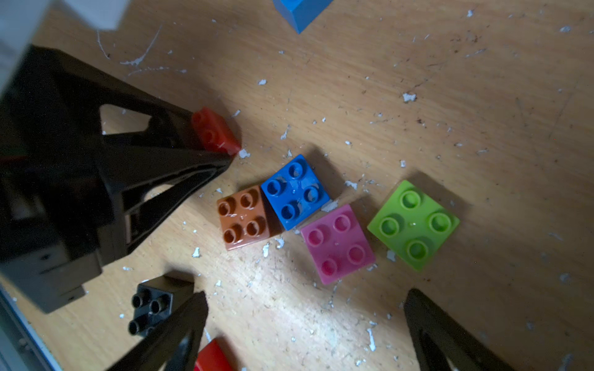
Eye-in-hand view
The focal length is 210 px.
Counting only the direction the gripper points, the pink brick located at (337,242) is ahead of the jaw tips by 1.0 inches.
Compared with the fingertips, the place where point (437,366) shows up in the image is lower.
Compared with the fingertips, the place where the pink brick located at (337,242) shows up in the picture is higher.
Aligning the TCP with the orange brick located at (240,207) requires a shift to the left.
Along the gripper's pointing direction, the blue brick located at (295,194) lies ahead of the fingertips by 1.7 inches.
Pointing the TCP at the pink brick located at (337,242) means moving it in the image up.
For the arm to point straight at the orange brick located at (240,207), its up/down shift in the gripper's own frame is 0.7 inches up.
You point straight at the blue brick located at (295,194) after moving 0.1 inches to the left and 1.1 inches up.
